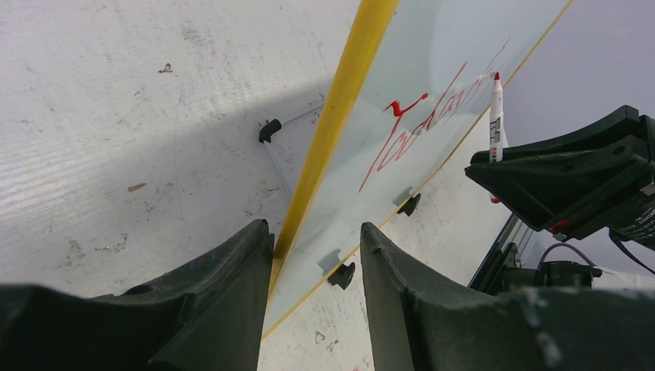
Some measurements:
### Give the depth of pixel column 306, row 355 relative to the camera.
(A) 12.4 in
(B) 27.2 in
A

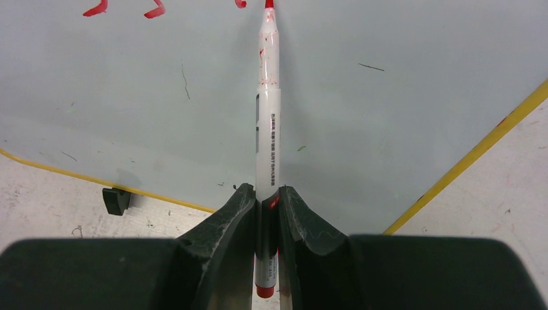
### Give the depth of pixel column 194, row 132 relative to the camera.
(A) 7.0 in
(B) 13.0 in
A

